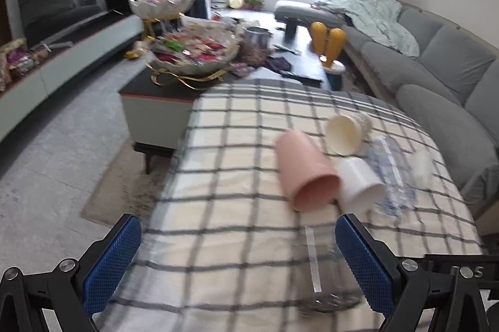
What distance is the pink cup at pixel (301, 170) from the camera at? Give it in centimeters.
Maybe 27.9 centimeters.
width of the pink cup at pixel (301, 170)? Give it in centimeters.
That'd be about 6.8 centimeters.
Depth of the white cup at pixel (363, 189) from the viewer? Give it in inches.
It's about 10.4 inches away.
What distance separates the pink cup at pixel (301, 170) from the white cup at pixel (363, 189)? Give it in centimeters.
That's roughly 8.5 centimeters.
